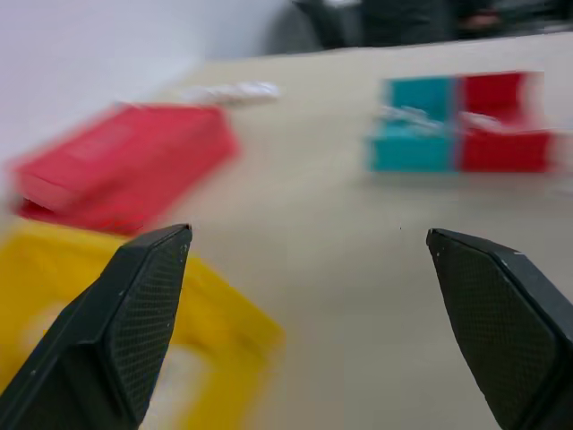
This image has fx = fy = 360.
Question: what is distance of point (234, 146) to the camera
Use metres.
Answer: about 0.414 meters

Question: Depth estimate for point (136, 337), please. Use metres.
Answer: about 0.064 meters

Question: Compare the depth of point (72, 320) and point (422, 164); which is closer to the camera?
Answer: point (72, 320)

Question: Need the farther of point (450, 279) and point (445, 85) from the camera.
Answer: point (445, 85)

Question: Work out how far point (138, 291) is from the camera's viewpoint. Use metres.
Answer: about 0.066 meters

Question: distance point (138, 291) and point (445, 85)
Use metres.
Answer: about 0.404 meters

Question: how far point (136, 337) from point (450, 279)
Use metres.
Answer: about 0.074 meters

